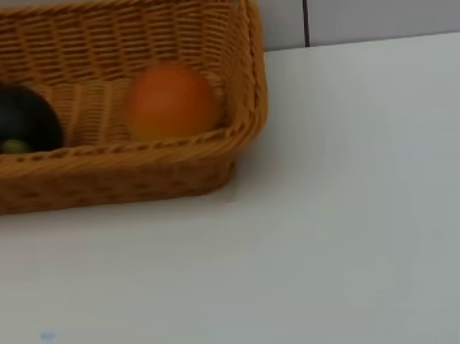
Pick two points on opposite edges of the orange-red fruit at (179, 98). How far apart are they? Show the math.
Physical span ≈ 6.2 cm
Opposite edges: (127, 104), (215, 95)
Span in the image = sqrt((215 - 127)^2 + (104 - 95)^2) = 88 px
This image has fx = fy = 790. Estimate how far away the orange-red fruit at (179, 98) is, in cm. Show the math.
Distance from the camera = focal length * physical span / span in the image = 790 * 6.2 / 88 = 55.7 cm
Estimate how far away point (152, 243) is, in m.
0.528
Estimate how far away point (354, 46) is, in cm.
67.6
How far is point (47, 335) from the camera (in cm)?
48.0
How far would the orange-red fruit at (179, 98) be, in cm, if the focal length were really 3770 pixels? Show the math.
Distance from the camera = focal length * physical span / span in the image = 3770 * 6.2 / 88 = 265.6 cm
